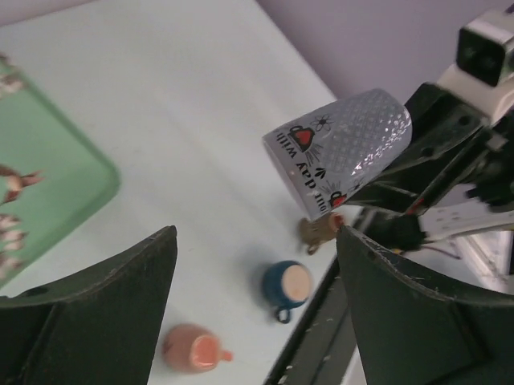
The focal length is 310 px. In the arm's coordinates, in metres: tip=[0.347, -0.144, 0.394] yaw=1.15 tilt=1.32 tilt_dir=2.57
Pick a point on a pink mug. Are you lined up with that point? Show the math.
Pink mug: at (191, 349)
Where the gripper would land if lowered vertically: (123, 294)
Gap right in the picture ≈ 0.080 m
Gap up in the picture ≈ -0.071 m
Picture right, in the arm's axes = (cos(yaw), sin(yaw)) = (cos(1.15), sin(1.15)) = (0.408, 0.913)
Picture up, in the arm's axes = (-sin(yaw), cos(yaw)) = (-0.913, 0.408)
Move = gap right × picture right + gap up × picture up = 0.080 × (0.408, 0.913) + (-0.071) × (-0.913, 0.408) = (0.097, 0.044) m
New position = tip + move = (0.347, -0.144) + (0.097, 0.044) = (0.444, -0.100) m
Distance to move = √(0.097² + 0.044²) = 0.107 m
Lined up (within 0.02 m)? 0.107 ≥ 0.02, so no
